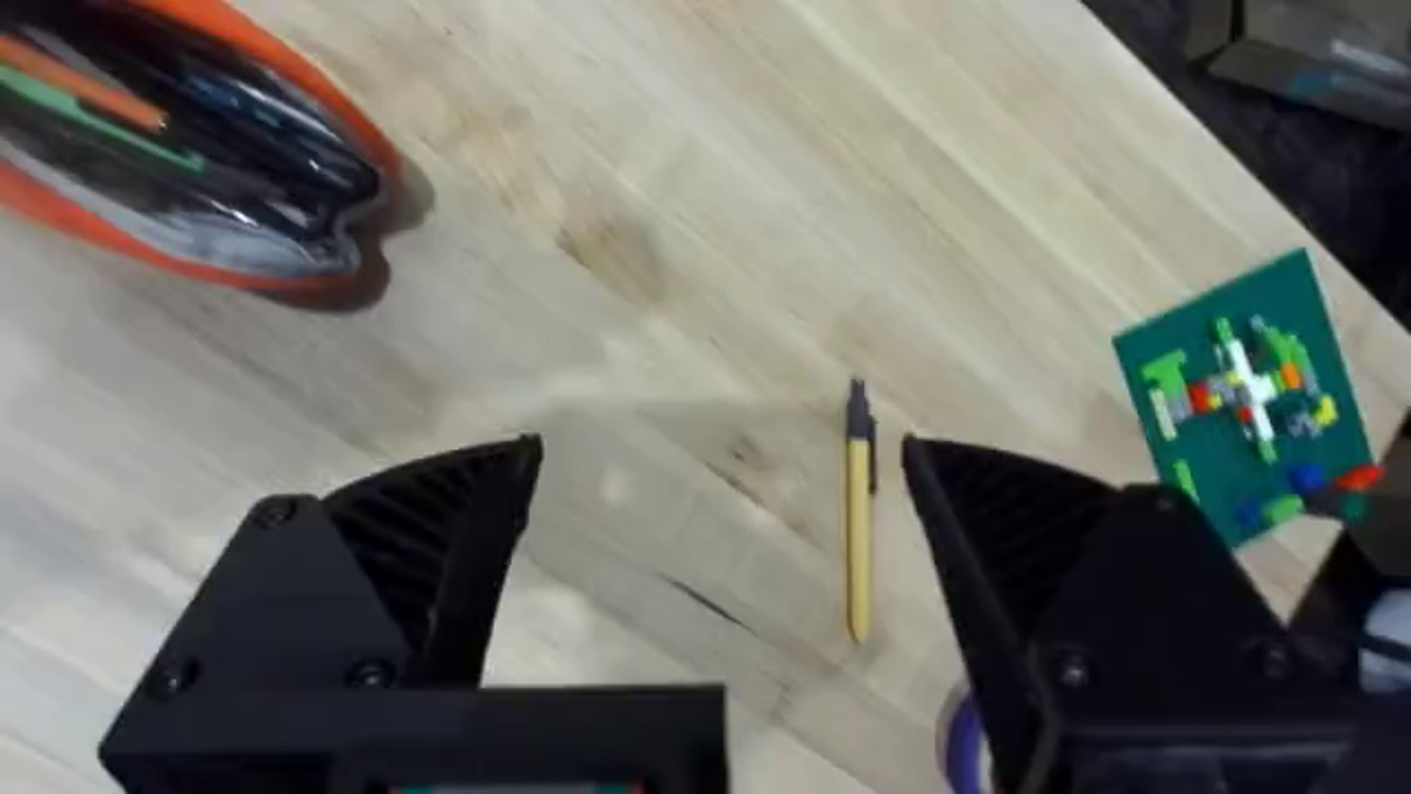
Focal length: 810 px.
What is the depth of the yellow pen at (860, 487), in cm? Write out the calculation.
True size ≈ 14.5 cm
Edge pixels: (860, 380), (860, 642)
Size in the image = 642 - 380 = 262 px
Depth = focal length · true size / size in the image = 810 · 14.5 / 262 = 44.8 cm
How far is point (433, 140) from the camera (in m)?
0.395
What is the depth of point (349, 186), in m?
0.352
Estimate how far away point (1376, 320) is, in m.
0.545
